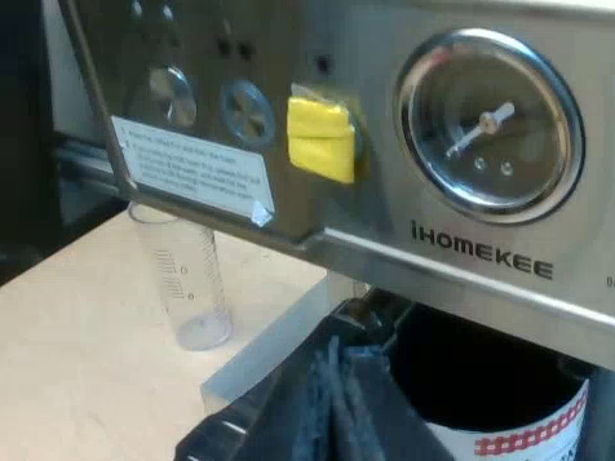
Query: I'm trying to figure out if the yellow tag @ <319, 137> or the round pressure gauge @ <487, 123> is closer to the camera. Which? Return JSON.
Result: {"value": "round pressure gauge"}
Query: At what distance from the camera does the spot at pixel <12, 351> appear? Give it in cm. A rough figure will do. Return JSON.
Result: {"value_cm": 59}
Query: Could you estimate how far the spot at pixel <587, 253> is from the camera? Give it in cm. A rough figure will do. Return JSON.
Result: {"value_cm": 17}
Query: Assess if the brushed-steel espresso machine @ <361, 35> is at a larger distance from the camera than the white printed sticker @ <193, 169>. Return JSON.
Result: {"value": false}
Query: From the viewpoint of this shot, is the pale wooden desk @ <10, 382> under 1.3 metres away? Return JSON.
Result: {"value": true}
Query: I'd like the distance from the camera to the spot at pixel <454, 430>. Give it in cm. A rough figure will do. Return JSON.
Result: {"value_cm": 27}
